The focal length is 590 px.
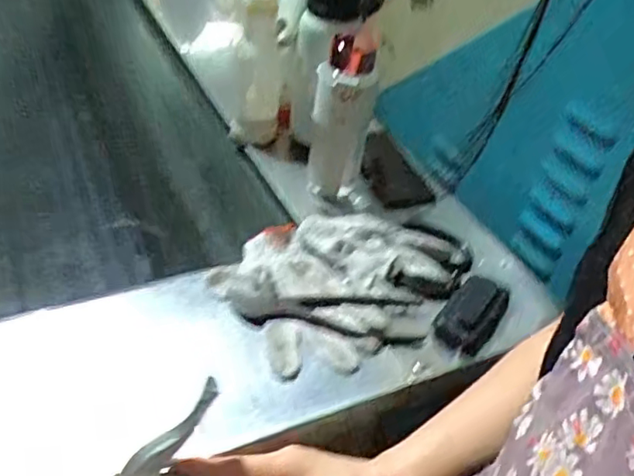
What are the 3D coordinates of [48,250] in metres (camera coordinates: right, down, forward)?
(-0.298, 0.014, 0.658)

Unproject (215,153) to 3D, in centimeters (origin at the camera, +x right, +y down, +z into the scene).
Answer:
(-13.2, -11.1, 77.5)

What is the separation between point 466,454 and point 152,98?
53.0 cm

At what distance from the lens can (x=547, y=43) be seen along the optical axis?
2.266ft

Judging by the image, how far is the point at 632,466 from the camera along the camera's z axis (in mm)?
229

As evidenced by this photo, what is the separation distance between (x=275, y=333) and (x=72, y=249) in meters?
0.269

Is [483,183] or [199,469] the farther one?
[483,183]

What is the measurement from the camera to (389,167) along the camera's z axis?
30.67 inches

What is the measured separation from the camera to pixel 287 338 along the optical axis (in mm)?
566

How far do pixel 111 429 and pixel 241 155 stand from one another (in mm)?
422

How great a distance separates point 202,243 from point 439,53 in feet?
1.359

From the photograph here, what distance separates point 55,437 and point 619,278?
0.444m

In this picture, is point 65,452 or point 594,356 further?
point 65,452

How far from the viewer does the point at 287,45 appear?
0.737 meters

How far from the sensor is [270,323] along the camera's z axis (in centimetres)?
57.8

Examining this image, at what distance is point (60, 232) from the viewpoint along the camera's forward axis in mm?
659

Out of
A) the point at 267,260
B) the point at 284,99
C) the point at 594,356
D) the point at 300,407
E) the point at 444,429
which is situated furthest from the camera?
the point at 284,99

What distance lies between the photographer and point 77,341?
0.564 metres

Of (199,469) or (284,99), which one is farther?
(284,99)

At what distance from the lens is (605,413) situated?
249 millimetres

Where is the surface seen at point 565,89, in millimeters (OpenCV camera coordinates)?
(300, -179, 716)

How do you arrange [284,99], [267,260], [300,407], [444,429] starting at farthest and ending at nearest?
[284,99] > [267,260] > [300,407] > [444,429]

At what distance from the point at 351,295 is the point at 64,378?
0.285m
